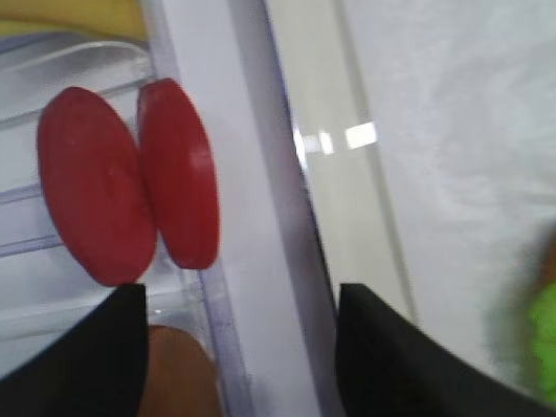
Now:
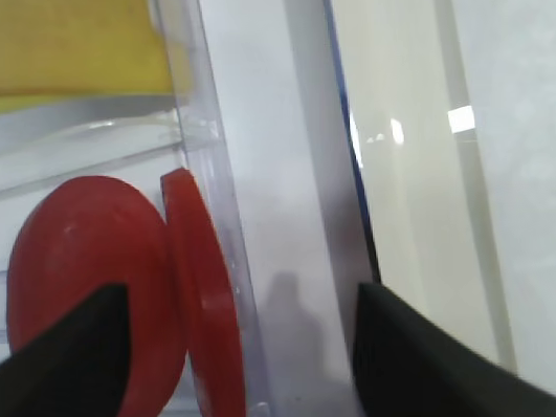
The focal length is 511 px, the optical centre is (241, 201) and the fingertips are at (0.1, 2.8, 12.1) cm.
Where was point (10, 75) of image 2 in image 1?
[25, 5]
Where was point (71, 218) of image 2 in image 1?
[76, 116]
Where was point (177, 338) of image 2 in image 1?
[149, 222]
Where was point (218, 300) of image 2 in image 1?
[202, 157]
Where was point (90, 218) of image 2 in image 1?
[87, 118]
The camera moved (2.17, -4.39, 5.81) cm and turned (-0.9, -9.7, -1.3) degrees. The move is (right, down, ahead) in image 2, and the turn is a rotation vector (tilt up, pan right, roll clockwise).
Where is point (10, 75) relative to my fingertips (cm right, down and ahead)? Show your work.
In image 1: (25, 5)
Lens distortion: small
Without the rotation = (25, 5) rotated by (0.9, 9.7, 1.3) degrees = (124, 3)
Parallax in x = 124 - 10 = 114 px
Pixels from centre = 124 - 241 = -117 px
Depth = (focal length · move right - pixels from centre · move ahead) / parallax = (511 · 2.17 - (-117) · 5.81) / 114 = (1108.87 - (-679.77)) / 114 = 1788.64 / 114 = 15.7 cm
Right of the camera = (x - centre x) · depth / focal length = (10 - 241) · 15.7 / 511 = -7.1 cm
Down from the camera = (y - centre y) · depth / focal length = (75 - 201) · 15.7 / 511 = -3.9 cm
From the fingertips = (right, down, depth) - fingertips = (-7.1, -3.9, 15.7) - (0.1, 2.8, 12.1) = (-7.2, -6.7, 3.6) cm
Between the fingers? no
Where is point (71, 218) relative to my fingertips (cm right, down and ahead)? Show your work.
In image 1: (76, 116)
Lens distortion: small
Without the rotation = (76, 116) rotated by (0.9, 9.7, 1.3) degrees = (169, 109)
Parallax in y = 109 - 218 = -109 px
Pixels from centre = 109 - 201 = -92 px
Depth = (focal length · move down - pixels from centre · move ahead) / parallax = (511 · (-4.39) - (-92) · 5.81) / (-109) = (-2243.29 - (-534.52)) / (-109) = -1708.77 / (-109) = 15.7 cm
Right of the camera = (x - centre x) · depth / focal length = (71 - 241) · 15.7 / 511 = -5.2 cm
Down from the camera = (y - centre y) · depth / focal length = (218 - 201) · 15.7 / 511 = 0.5 cm
From the fingertips = (right, down, depth) - fingertips = (-5.2, 0.5, 15.7) - (0.1, 2.8, 12.1) = (-5.3, -2.3, 3.6) cm
Between the fingers? no
